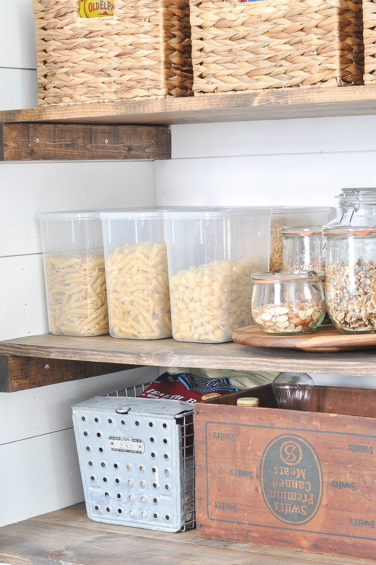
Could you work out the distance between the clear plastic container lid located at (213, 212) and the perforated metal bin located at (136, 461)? Somewhere around 0.50 m.
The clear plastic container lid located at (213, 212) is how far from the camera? Around 2.20 m.
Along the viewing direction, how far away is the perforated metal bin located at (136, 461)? It's about 2.27 m away.
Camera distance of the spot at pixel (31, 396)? Estimated at 2.37 m.
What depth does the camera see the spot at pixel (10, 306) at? Roughly 2.32 m from the viewpoint.
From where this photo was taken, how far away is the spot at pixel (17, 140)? It's about 2.25 m away.
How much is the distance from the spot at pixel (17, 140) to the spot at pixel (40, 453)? I'd say 0.63 m.
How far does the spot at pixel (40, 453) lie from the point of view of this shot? It's roughly 2.39 m from the lens.
